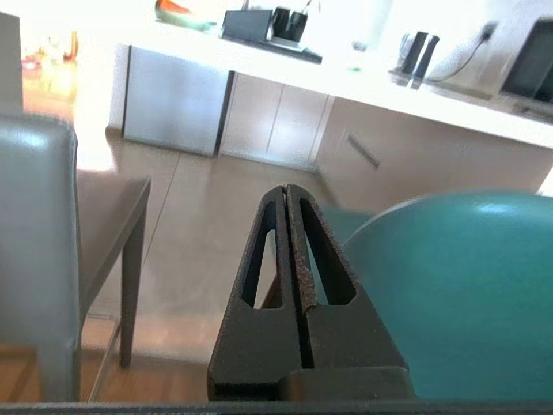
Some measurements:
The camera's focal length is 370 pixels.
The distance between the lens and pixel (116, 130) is 2389mm.
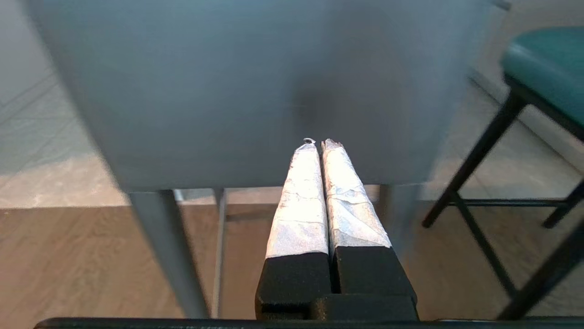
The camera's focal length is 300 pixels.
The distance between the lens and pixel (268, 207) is 1007mm.
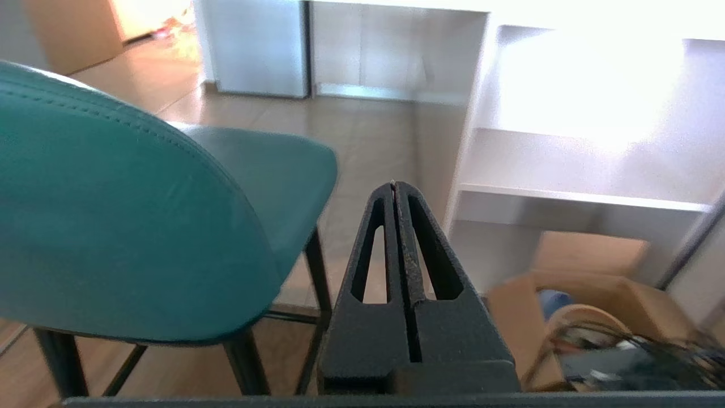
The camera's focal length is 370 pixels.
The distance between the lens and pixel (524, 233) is 1158mm.
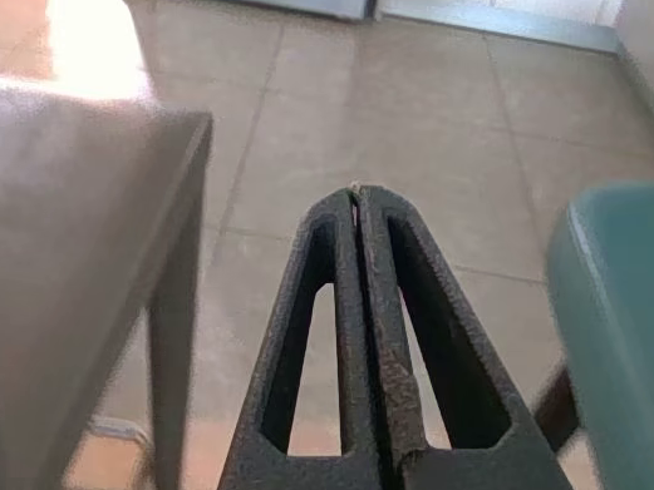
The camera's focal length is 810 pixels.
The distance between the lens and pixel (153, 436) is 807mm.
